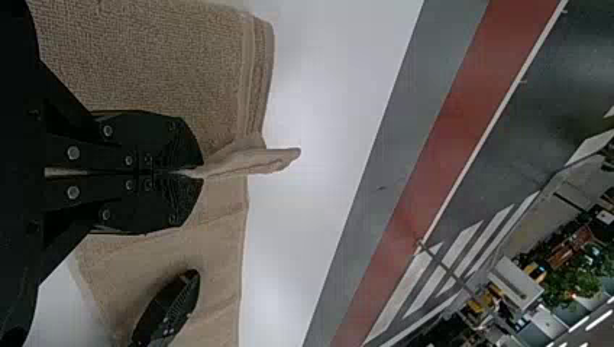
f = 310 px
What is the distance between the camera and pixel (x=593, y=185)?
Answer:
It's 737.3 centimetres away.
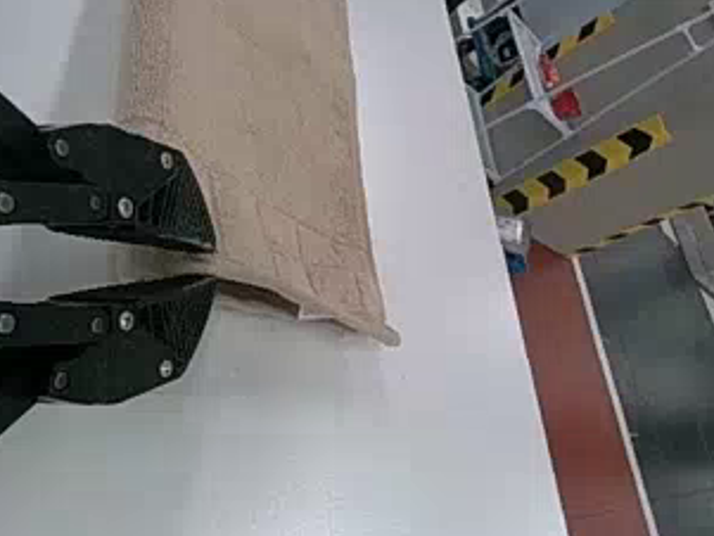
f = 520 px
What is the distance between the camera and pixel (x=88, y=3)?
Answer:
It's 27.6 centimetres away.
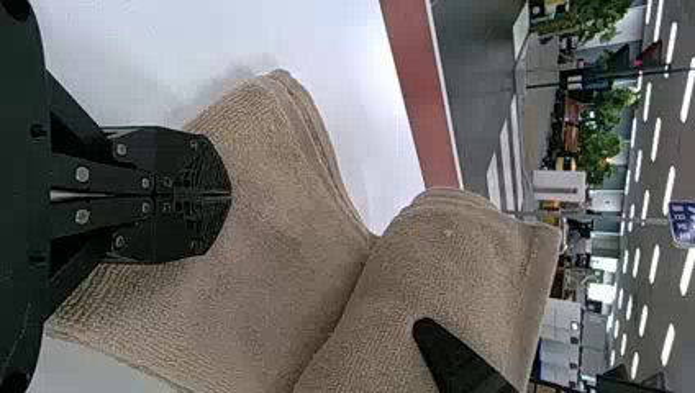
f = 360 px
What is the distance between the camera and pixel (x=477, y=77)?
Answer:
It's 396.7 centimetres away.
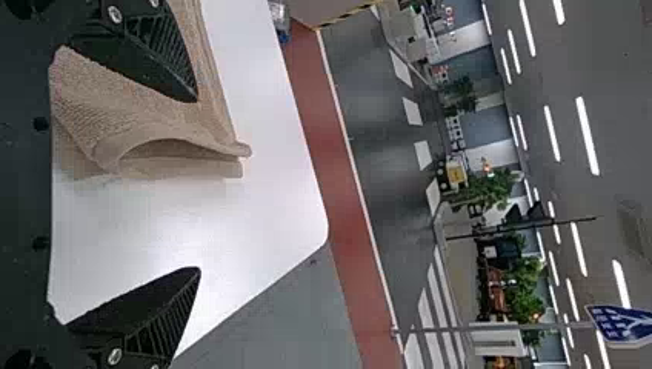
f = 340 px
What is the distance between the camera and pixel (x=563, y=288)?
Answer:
It's 1038.0 centimetres away.
